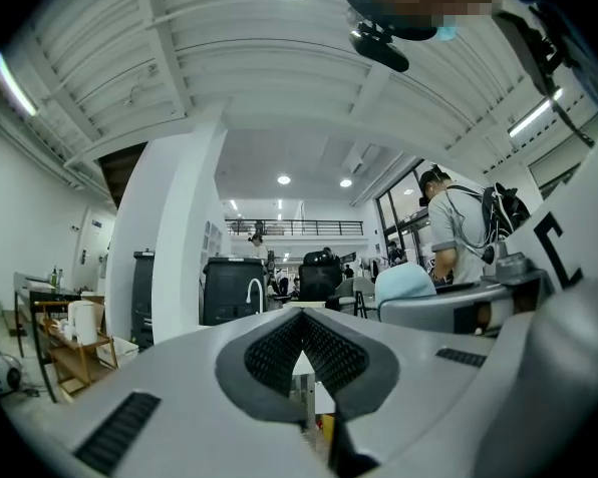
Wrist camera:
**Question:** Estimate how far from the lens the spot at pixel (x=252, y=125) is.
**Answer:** 1.32 metres.

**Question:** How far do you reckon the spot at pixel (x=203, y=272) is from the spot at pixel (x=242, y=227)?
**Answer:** 5.08 metres.

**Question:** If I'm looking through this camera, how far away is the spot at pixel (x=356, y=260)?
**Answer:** 6.68 metres.

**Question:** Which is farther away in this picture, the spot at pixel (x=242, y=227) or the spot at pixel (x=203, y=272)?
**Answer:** The spot at pixel (x=242, y=227).

